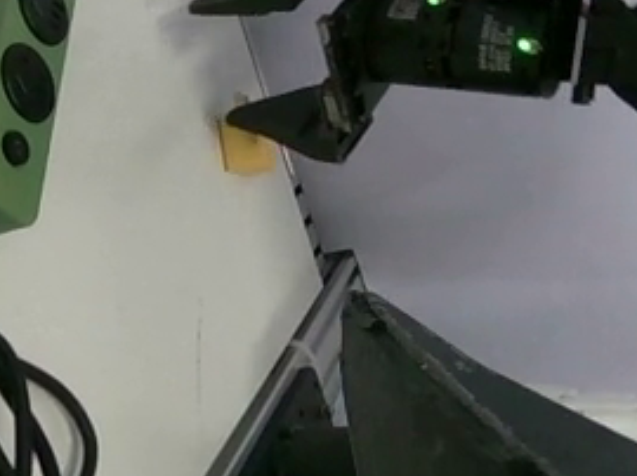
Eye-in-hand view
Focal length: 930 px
The spot at (71, 404) closer than 7 inches to the lens?
a: Yes
b: No
b: No

dist the spot at (430, 269) to the spot at (41, 123)?
a: 47.7 inches
b: 20.6 inches
c: 31.3 inches
d: 13.5 inches
b: 20.6 inches

Which lies at the greater depth: the spot at (41, 123) or the spot at (430, 269)?
a: the spot at (41, 123)
b: the spot at (430, 269)
b: the spot at (430, 269)

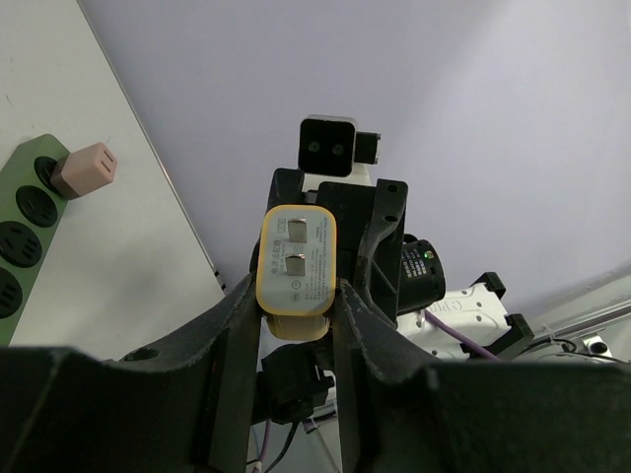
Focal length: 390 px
The spot at (476, 150) closer than 55 inches to the lens?
a: No
b: Yes
b: Yes

dist the spot at (37, 192) to the spot at (476, 150)?
a: 18.1 inches
b: 26.6 inches
b: 26.6 inches

Which lies at the greater depth: the spot at (37, 192) or the spot at (182, 201)?
a: the spot at (37, 192)
b: the spot at (182, 201)
b: the spot at (182, 201)

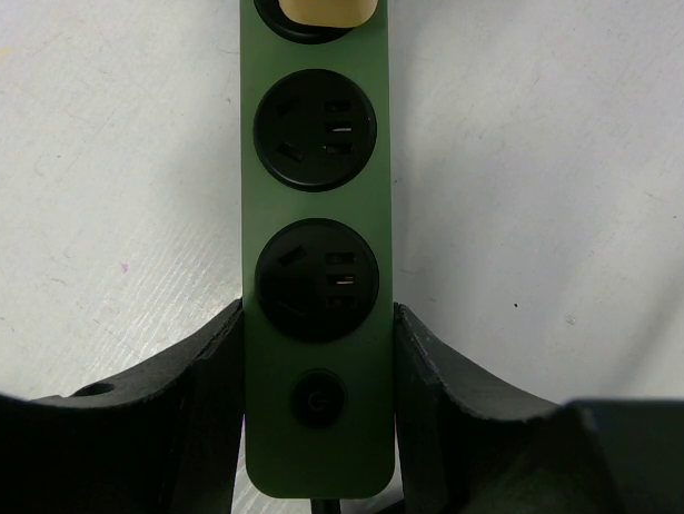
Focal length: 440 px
The spot at (427, 430) closer than 2 inches to the lens?
a: Yes
b: No
b: No

dist the spot at (290, 126) to the spot at (486, 186)?
a: 0.7 inches
b: 2.9 inches
c: 6.1 inches
d: 1.4 inches
b: 2.9 inches

Which lies at the greater depth: the spot at (290, 126) or the spot at (625, 347)?
a: the spot at (290, 126)
b: the spot at (625, 347)
b: the spot at (625, 347)

